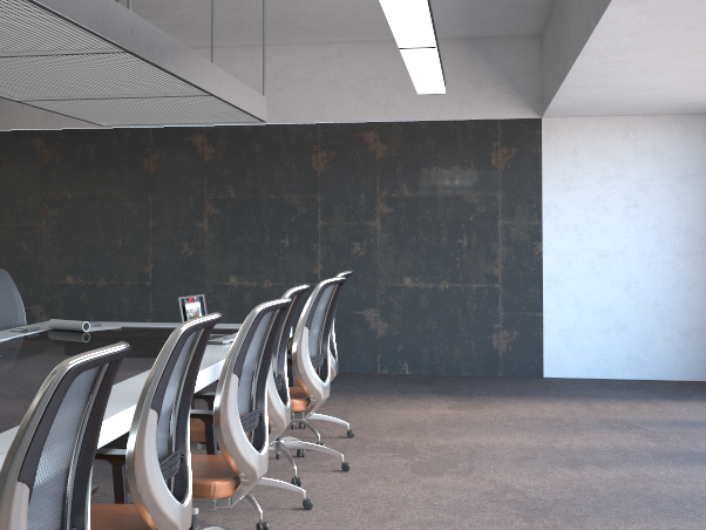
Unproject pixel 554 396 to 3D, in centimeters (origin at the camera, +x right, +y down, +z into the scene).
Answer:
(172, 113, 920)

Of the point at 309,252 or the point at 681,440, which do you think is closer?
the point at 681,440

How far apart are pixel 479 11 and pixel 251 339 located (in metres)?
5.86

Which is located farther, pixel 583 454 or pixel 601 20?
pixel 583 454

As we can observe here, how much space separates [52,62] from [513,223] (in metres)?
6.05

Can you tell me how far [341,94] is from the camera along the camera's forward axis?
10.6 meters

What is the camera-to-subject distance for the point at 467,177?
10.4 metres

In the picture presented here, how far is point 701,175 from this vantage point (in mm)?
10191

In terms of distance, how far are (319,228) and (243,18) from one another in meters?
2.41

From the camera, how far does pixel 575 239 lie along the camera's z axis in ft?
33.9

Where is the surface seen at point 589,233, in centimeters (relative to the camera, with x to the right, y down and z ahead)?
(228, -31, 1033)

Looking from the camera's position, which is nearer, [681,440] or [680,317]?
[681,440]

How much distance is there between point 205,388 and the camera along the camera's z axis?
9.47m

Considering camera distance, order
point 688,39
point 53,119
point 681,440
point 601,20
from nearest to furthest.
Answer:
point 601,20 < point 688,39 < point 681,440 < point 53,119

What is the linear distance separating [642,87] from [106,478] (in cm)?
502

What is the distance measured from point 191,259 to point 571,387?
13.1 feet

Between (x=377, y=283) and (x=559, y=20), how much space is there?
352 centimetres

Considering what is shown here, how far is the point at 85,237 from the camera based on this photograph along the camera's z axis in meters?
10.9

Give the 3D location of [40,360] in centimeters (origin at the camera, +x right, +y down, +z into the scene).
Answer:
(-166, 51, 545)

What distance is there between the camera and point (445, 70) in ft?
34.2

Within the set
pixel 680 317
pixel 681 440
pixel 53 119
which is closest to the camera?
pixel 681 440

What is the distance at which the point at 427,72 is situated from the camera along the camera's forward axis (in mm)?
6675

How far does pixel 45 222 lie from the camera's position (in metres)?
11.0
